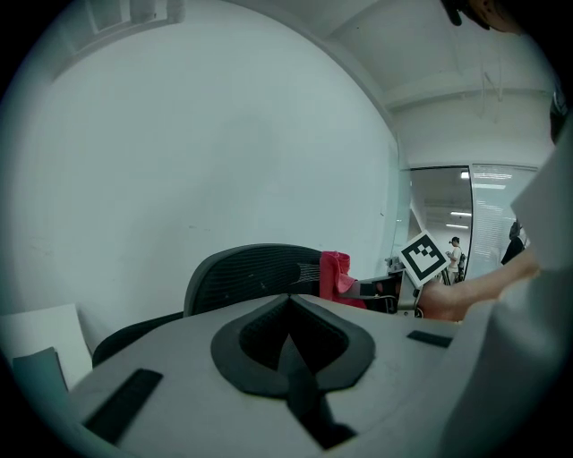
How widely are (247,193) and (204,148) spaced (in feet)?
0.673

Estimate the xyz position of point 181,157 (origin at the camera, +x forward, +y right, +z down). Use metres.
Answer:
(0.318, -0.321, -0.215)

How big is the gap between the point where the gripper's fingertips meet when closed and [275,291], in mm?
74

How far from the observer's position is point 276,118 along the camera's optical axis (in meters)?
0.468

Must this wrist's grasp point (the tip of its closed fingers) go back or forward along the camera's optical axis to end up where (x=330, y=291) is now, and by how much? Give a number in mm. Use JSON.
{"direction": "forward", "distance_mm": 109}

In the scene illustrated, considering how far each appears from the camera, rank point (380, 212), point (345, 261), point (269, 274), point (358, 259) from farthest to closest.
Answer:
point (380, 212), point (358, 259), point (345, 261), point (269, 274)

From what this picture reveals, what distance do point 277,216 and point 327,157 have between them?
419mm

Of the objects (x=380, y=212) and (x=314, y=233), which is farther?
(x=380, y=212)

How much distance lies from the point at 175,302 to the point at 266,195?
48.8cm

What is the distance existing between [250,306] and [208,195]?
1.310 ft

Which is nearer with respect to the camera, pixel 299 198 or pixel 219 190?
pixel 219 190

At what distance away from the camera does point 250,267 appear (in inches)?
5.69

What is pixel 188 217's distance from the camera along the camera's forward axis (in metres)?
0.351

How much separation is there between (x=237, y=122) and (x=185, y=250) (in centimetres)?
46.8

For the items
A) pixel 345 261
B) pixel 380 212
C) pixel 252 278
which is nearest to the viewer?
pixel 252 278

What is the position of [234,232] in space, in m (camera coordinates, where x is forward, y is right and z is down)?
(0.431, -0.178, 0.012)

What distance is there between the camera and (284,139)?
19.61 inches

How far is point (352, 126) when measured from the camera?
75.7 cm

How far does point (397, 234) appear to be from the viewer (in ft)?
4.260

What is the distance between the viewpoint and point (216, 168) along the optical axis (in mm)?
380

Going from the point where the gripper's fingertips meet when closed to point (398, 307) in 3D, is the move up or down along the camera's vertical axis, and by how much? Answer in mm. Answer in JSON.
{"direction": "down", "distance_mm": 60}

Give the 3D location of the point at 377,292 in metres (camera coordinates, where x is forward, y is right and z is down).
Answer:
(0.182, 0.145, 0.104)

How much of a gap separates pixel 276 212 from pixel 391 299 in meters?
0.435

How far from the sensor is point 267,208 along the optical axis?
488mm

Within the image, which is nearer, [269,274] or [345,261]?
[269,274]

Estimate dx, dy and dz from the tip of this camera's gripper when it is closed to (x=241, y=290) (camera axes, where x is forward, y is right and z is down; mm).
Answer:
(14, -54, 8)

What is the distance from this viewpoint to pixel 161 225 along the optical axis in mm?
309
